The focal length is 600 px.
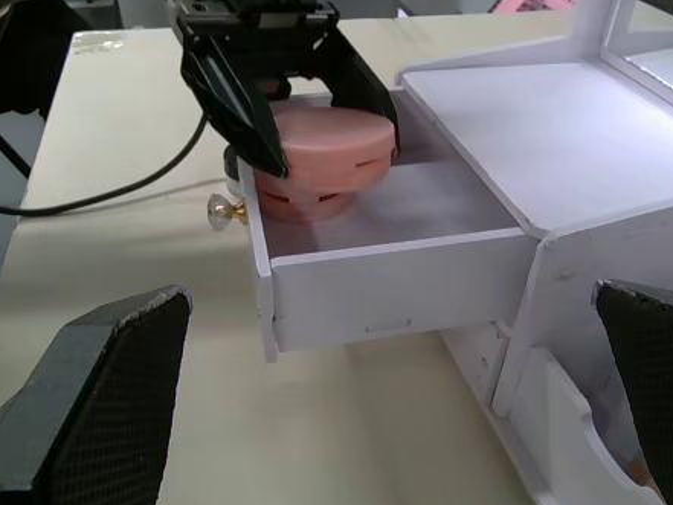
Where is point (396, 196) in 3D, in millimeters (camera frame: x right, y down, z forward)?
(31, -30, 316)

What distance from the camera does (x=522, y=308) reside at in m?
0.245

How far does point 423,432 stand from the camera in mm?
291

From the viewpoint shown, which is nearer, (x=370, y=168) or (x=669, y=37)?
(x=370, y=168)

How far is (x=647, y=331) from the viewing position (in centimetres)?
8.8

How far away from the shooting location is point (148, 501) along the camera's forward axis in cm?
8.1

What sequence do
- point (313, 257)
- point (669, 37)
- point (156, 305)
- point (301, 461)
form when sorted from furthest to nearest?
point (669, 37), point (301, 461), point (313, 257), point (156, 305)

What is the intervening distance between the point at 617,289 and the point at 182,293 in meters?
0.072

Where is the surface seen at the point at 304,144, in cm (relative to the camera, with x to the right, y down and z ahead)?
(-1.3, -4.5, 24.6)

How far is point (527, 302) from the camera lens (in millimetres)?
241

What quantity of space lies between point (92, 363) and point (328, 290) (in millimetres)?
161

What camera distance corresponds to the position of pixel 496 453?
0.283 meters

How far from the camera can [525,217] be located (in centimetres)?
22.9

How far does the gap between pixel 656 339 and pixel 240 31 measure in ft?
0.757

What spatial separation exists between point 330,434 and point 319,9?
20.5 cm

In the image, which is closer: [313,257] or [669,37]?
[313,257]

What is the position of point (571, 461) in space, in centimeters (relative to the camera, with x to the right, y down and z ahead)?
(9.4, 8.3, 23.6)

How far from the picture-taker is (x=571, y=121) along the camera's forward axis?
0.960ft

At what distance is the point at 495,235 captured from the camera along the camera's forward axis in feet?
0.759

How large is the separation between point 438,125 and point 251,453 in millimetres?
181

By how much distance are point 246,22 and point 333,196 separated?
0.088 metres

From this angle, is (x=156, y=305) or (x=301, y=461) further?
(x=301, y=461)

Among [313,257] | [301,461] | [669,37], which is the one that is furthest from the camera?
[669,37]
